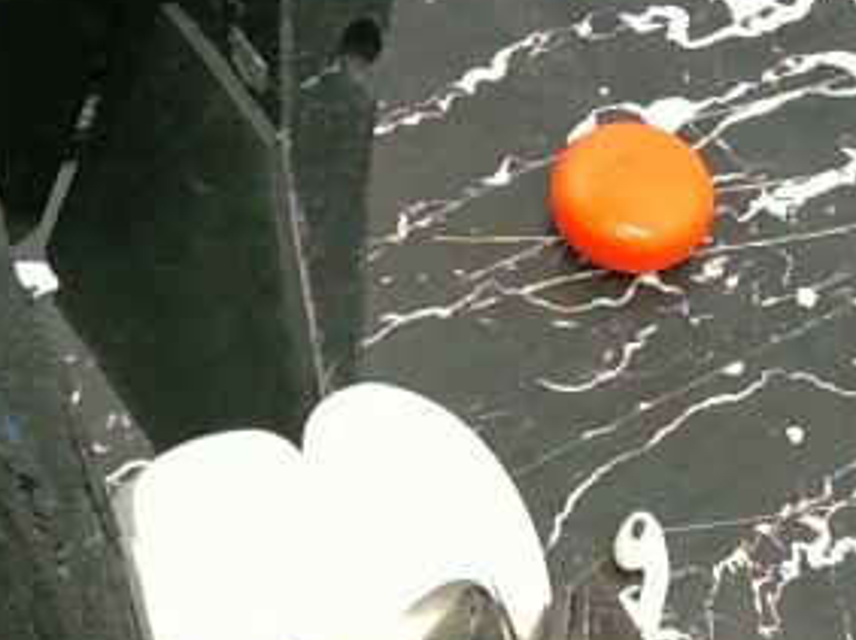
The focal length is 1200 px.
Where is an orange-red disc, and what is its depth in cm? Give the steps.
Position in the image: (629, 183)
Edges: (553, 197), (711, 197)
Size in pixels = 711 - 553 = 158 px
Actual size ≈ 4.7 cm
Depth = focal length × actual size / size in pixels = 1200 × 4.7 / 158 = 35.7 cm
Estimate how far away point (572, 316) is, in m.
0.356
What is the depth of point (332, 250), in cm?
14.5
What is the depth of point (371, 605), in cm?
14.2
